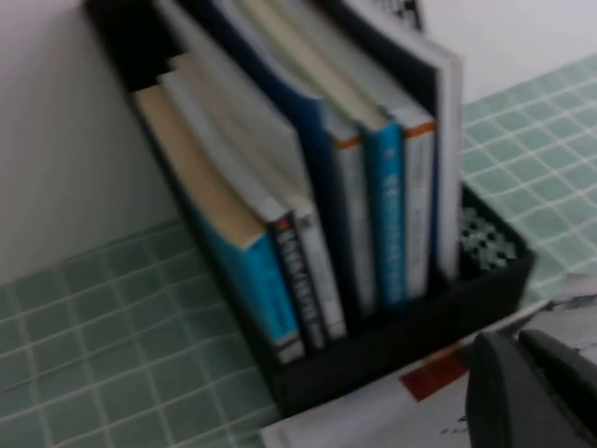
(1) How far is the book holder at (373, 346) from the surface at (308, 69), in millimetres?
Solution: ~237 millimetres
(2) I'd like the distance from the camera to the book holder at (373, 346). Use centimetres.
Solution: Close to 48.1 centimetres.
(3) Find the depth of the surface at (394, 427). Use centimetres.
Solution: The camera is 49.5 centimetres from the surface at (394, 427).
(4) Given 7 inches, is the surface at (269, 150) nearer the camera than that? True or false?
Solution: false
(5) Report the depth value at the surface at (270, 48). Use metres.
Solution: Around 0.381 metres.
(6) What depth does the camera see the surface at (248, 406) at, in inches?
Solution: I'd say 20.4 inches.
